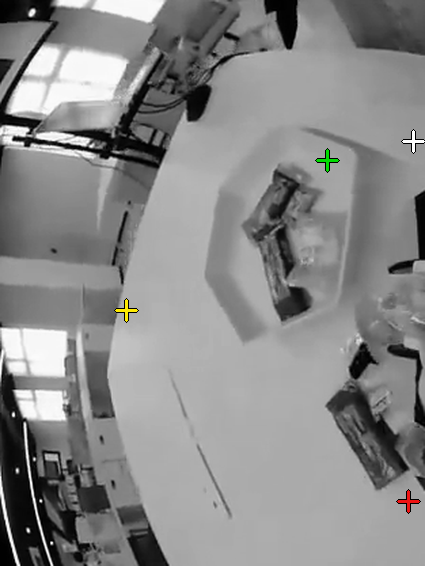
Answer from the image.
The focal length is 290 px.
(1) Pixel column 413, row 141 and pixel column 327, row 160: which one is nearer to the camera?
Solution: Pixel column 413, row 141
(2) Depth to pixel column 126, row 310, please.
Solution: 842 mm
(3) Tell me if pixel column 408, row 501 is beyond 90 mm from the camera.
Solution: Yes
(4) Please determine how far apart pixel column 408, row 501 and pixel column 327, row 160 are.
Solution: 293 mm
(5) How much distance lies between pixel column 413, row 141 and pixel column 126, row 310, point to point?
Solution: 816 mm
